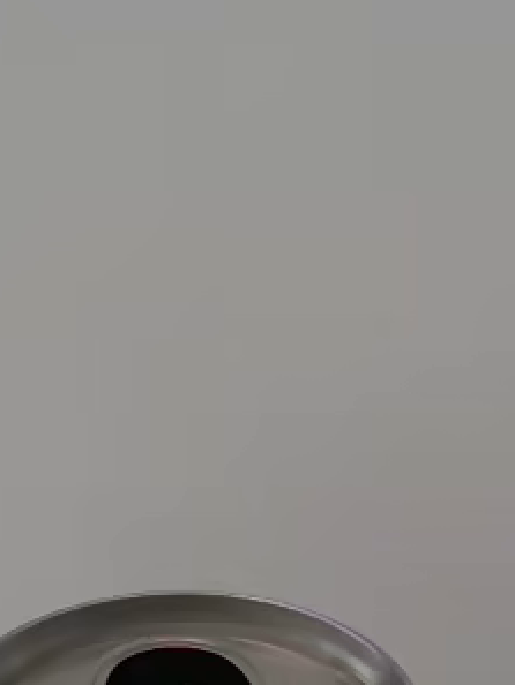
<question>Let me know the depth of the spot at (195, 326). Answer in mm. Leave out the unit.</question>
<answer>313</answer>
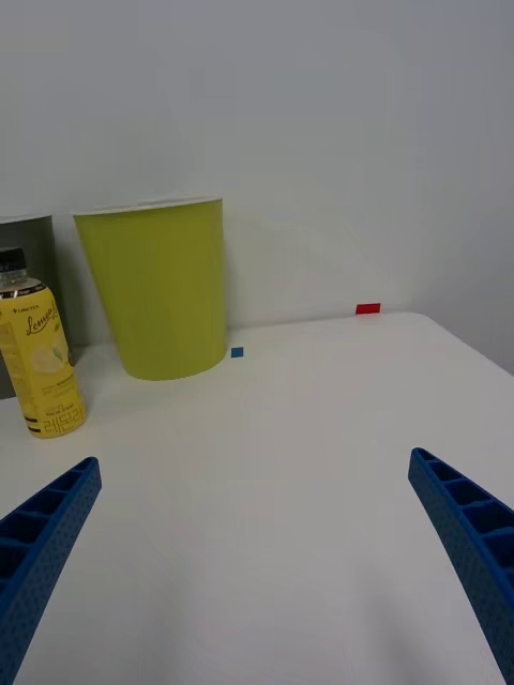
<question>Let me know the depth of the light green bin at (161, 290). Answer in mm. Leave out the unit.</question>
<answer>526</answer>
